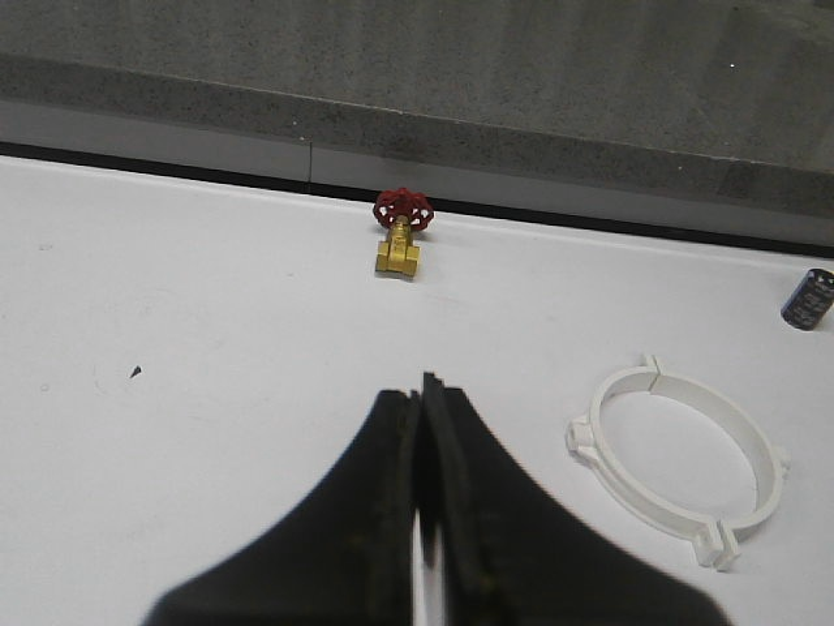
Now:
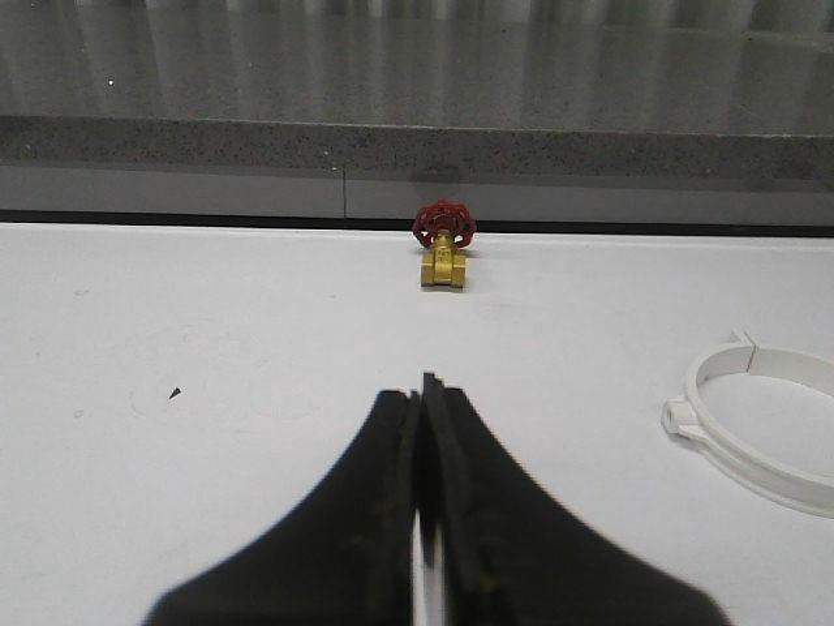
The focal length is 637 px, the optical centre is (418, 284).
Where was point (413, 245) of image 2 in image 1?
[371, 222]
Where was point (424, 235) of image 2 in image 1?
[382, 214]
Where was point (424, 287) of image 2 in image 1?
[377, 273]
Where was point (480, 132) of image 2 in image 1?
[447, 121]
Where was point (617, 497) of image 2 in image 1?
hidden
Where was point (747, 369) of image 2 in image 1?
[649, 389]
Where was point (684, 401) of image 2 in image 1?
[586, 423]
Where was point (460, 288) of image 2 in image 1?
[411, 277]
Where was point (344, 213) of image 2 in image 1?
[307, 177]
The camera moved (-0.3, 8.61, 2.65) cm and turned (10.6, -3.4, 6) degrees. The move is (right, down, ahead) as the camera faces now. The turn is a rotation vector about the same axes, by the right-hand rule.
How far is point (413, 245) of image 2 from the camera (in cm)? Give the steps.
Same point in image 1: (371, 222)
Lens distortion: small
Without the rotation = (371, 222) rotated by (-10.6, 3.4, -6) degrees = (409, 343)
Shift in y = 343 - 245 = 98 px
Pixels from centre = 343 - 284 = 59 px
Depth = (focal length · move down - pixels from centre · move ahead) / shift = (637 · 8.61 - 59 · 2.65) / 98 = (5484.57 - 156.35) / 98 = 5328.22 / 98 = 54.4 cm
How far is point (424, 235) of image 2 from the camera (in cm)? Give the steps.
Same point in image 1: (382, 214)
Lens distortion: small
Without the rotation = (382, 214) rotated by (-10.6, 3.4, -6) degrees = (419, 334)
Shift in y = 334 - 235 = 99 px
Pixels from centre = 334 - 284 = 50 px
Depth = (focal length · move down - pixels from centre · move ahead) / shift = (637 · 8.61 - 50 · 2.65) / 99 = (5484.57 - 132.5) / 99 = 5352.07 / 99 = 54.1 cm
